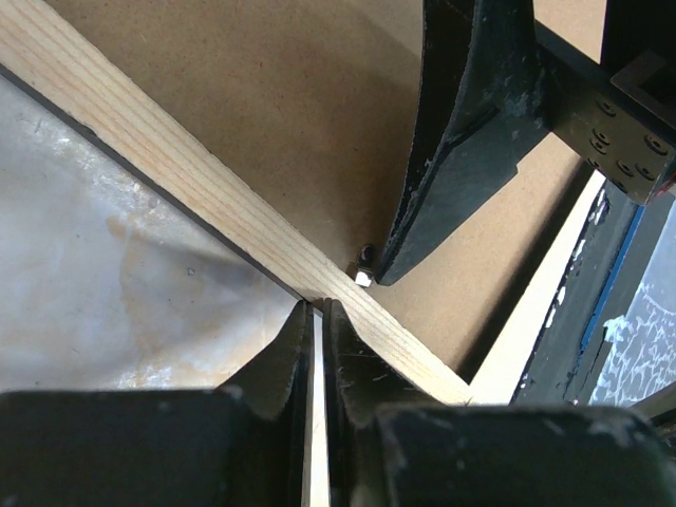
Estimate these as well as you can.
depth of the spot at pixel (298, 323)
[A] 12.0cm
[B] 6.0cm

[A] 12.0cm

depth of the spot at pixel (380, 364)
[A] 5.2cm
[B] 9.3cm

[B] 9.3cm

depth of the spot at pixel (182, 26)
[A] 20.3cm
[B] 6.0cm
[C] 3.2cm
[D] 11.0cm

[D] 11.0cm

depth of the spot at pixel (670, 21)
[A] 34.0cm
[B] 10.2cm
[C] 62.1cm
[D] 18.6cm

[B] 10.2cm

depth of the spot at pixel (555, 130)
[A] 22.3cm
[B] 15.6cm

[B] 15.6cm

